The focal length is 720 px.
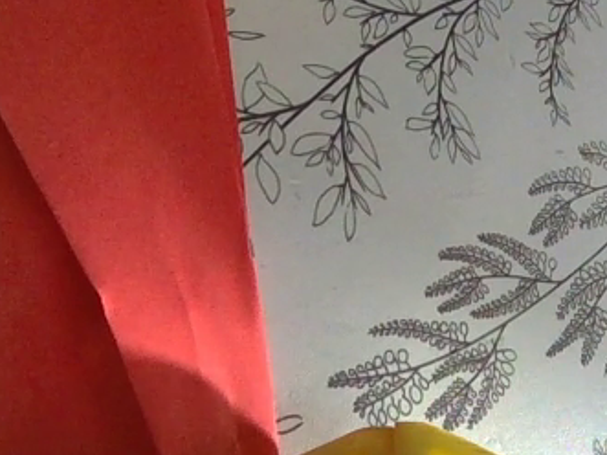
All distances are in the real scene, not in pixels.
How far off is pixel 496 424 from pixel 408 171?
0.142 feet

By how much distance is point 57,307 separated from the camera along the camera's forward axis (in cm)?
9.0

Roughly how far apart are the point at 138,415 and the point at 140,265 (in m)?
0.019

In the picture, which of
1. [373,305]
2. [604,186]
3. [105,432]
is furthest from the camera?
[604,186]

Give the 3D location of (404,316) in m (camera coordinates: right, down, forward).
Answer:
(0.016, 0.014, 0.111)

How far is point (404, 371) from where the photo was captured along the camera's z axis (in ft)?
0.354

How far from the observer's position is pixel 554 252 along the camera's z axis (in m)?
0.128

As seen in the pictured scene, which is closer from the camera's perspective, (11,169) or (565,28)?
(11,169)

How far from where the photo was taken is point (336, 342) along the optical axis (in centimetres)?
10.4

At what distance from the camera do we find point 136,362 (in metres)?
0.092

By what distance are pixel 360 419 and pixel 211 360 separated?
2.3 cm

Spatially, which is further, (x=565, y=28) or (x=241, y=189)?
(x=565, y=28)

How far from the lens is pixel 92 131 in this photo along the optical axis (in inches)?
3.82

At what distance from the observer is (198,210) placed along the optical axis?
10.0 centimetres

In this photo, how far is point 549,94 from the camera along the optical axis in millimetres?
139

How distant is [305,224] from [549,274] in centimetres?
4.8

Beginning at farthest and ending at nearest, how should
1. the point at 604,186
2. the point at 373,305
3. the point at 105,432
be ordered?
the point at 604,186, the point at 373,305, the point at 105,432

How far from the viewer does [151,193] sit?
0.322 feet

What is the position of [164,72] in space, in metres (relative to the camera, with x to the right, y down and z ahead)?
(-0.020, -0.022, 0.104)

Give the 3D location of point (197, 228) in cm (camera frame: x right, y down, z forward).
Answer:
(-1.4, 0.0, 10.0)

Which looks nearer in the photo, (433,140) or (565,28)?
(433,140)

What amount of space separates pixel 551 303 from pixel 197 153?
0.067 m
